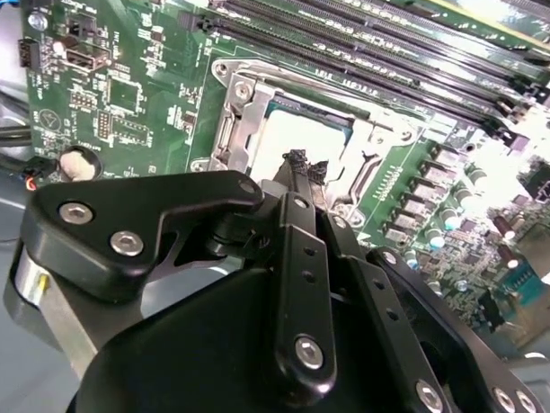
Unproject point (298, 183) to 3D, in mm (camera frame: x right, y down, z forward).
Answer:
(9, -9, 141)

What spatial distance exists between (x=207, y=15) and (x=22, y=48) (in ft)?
0.312

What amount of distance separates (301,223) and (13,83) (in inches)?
7.64

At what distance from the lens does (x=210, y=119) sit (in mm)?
180

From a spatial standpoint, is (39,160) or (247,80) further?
(39,160)

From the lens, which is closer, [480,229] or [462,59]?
[462,59]

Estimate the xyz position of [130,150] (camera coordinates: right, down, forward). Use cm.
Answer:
(-8.0, -3.1, 19.6)

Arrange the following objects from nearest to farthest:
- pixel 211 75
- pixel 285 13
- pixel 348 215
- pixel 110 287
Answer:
pixel 110 287 → pixel 285 13 → pixel 211 75 → pixel 348 215

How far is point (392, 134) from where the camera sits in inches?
6.78

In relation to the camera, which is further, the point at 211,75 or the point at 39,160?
the point at 39,160

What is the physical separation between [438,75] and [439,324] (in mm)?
110

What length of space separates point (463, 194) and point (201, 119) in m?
0.140

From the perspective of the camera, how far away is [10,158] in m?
0.228

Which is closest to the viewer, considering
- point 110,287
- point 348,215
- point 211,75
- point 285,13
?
point 110,287

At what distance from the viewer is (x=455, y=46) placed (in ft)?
0.485

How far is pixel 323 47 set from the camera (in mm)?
153

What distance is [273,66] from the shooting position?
0.160m

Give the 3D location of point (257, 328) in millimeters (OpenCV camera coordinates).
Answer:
(-4, 25, 72)

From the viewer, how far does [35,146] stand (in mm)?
201

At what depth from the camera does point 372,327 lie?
0.078m

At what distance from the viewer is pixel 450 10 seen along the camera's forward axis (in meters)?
0.141

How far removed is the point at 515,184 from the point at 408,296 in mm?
121
